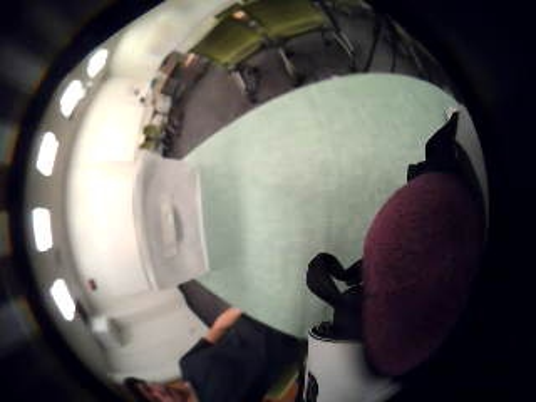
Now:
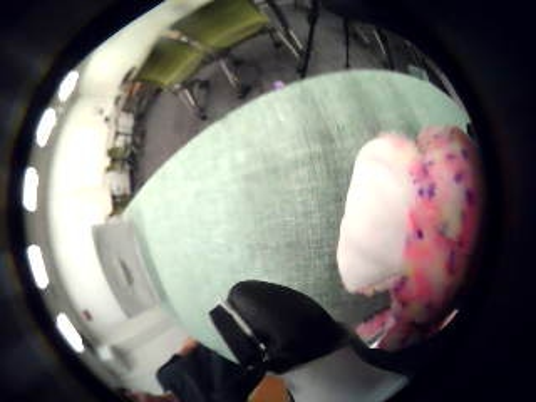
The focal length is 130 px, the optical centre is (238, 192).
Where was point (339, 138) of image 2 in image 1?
moved
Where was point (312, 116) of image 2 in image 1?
moved
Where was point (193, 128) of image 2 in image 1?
[242, 109]
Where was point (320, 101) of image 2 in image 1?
moved
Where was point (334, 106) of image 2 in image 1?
moved
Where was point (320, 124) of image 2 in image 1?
moved
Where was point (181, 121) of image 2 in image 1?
[227, 104]
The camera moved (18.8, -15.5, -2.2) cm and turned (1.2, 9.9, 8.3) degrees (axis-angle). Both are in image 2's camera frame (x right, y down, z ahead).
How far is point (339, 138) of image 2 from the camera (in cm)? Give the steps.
Same point in image 1: it moved, so can't triangulate
Depth ~ 6.3 cm
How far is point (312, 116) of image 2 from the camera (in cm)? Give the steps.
Same point in image 1: it moved, so can't triangulate
Depth ~ 7.1 cm
